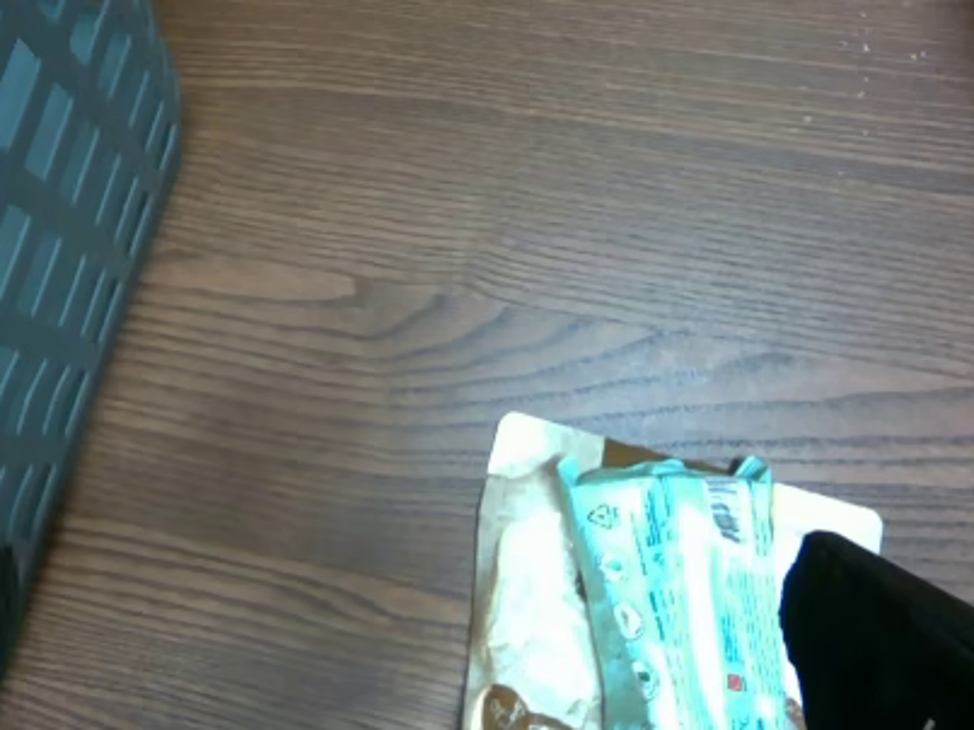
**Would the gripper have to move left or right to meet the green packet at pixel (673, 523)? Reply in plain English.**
Measured against the claw, the green packet at pixel (673, 523) lies right.

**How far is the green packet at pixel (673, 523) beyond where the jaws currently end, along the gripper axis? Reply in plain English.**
Projected onto the approach axis, the distance from the fingertips to the green packet at pixel (673, 523) comes to 14.9 centimetres.

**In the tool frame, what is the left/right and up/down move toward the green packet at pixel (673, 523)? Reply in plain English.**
To center the green packet at pixel (673, 523) on the tool axis, the gripper moves 10.8 centimetres right and 12.7 centimetres down.

